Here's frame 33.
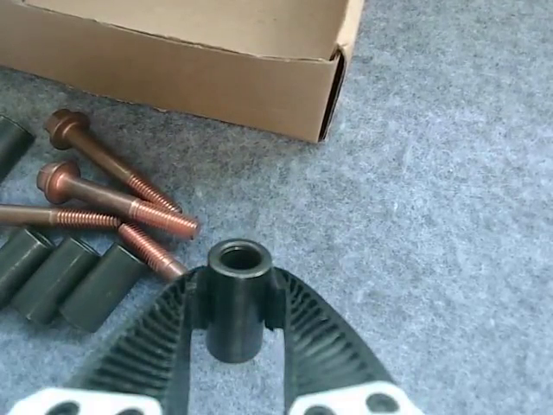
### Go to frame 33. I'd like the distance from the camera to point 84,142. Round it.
18 centimeters.

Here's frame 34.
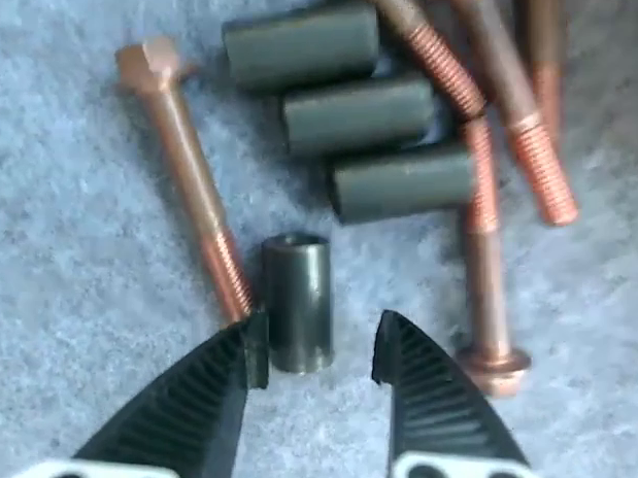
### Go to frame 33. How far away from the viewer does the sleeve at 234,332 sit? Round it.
12 centimeters.

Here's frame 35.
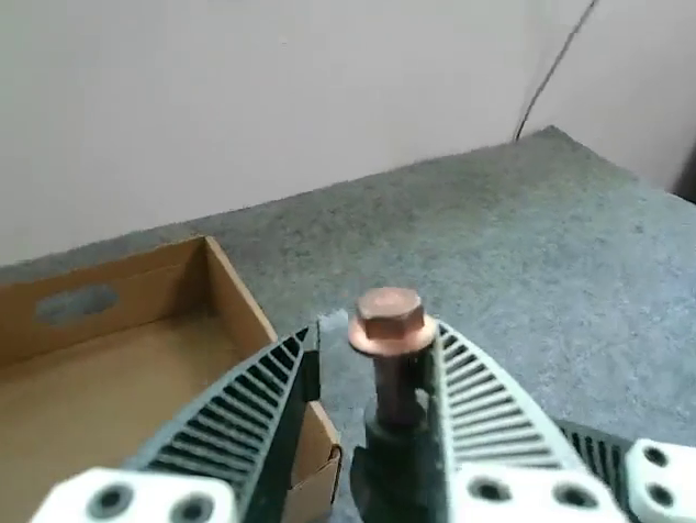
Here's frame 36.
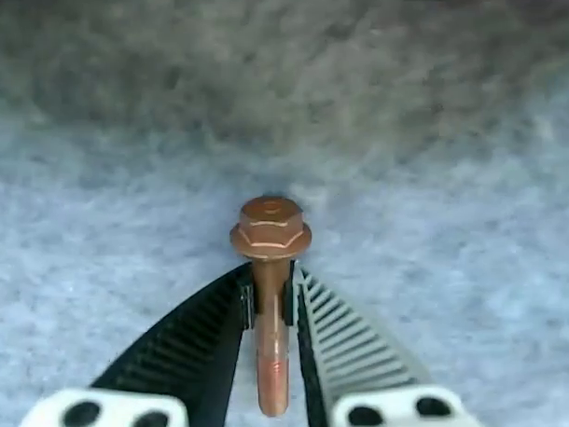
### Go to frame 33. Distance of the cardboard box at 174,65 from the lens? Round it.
14 centimeters.

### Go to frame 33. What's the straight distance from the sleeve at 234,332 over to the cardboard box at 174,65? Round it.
9 centimeters.

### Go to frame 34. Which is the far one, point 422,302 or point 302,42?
Point 422,302.

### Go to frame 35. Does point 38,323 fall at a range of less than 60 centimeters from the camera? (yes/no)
Yes.

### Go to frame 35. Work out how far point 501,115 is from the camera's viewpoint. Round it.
58 centimeters.

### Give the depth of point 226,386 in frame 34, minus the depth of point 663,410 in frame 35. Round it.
-26 centimeters.

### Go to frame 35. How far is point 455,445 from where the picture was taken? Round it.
8 centimeters.

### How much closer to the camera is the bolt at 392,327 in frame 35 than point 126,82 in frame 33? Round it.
6 centimeters.

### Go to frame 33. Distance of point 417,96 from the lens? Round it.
20 centimeters.

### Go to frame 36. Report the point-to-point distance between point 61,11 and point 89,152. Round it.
3 centimeters.

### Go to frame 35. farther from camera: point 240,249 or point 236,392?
Point 240,249.

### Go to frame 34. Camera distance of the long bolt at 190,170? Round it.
11 centimeters.

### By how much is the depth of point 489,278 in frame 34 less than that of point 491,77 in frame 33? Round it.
8 centimeters.

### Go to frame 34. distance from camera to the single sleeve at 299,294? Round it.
12 centimeters.

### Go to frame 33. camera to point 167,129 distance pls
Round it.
19 centimeters.

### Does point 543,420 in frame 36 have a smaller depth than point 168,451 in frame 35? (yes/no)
No.

